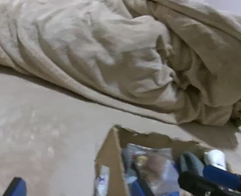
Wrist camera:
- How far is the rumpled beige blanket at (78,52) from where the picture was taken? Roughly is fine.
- 37cm
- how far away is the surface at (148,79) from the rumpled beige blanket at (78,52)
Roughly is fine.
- 16cm
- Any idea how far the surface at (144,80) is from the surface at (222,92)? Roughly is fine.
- 22cm
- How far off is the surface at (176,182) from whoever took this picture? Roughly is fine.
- 22cm
